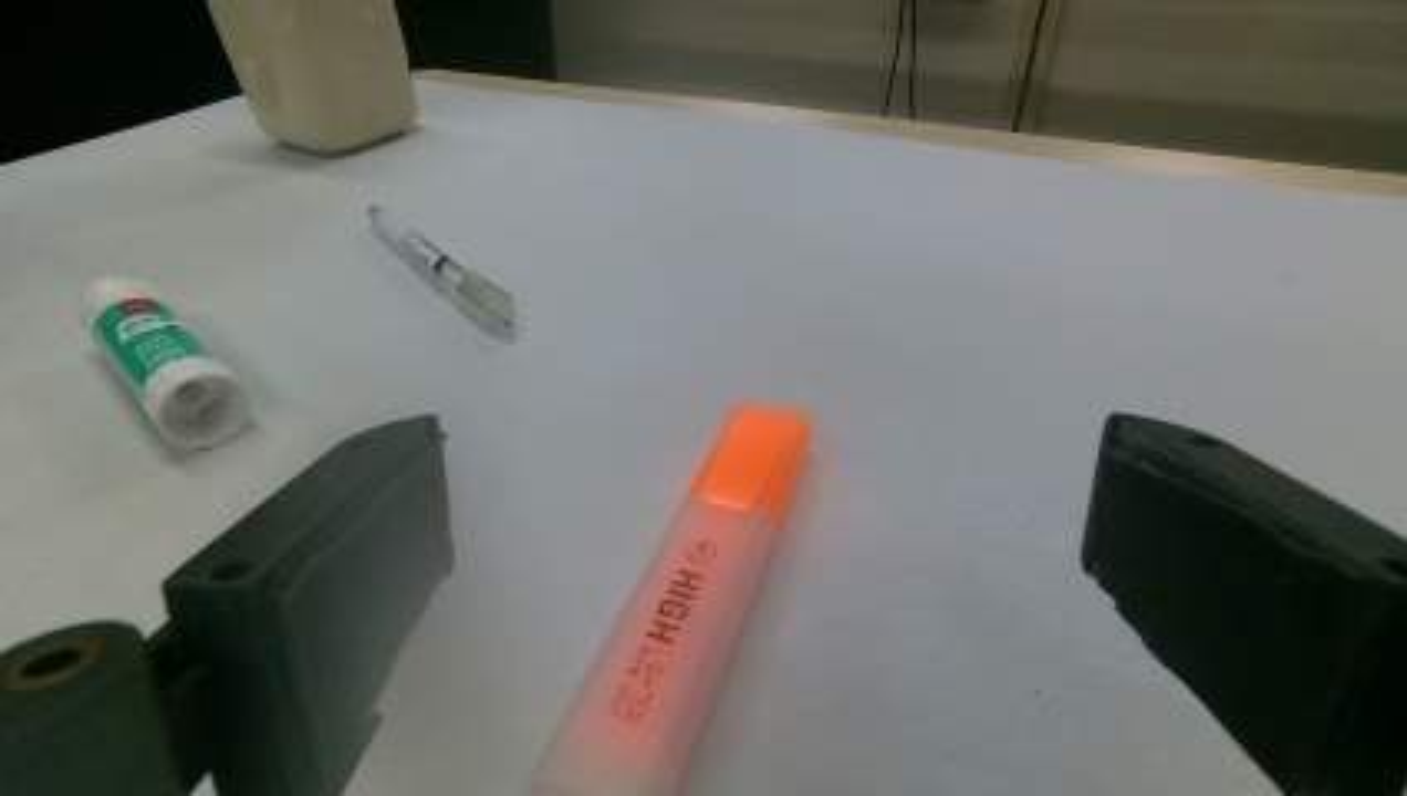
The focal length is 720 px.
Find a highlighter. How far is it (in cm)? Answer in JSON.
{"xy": [618, 754], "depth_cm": 13.0}
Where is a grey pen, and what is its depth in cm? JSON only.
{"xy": [486, 300], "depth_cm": 27.1}
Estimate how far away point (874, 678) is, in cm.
15.2
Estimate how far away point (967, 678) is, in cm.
15.1
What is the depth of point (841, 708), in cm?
14.8
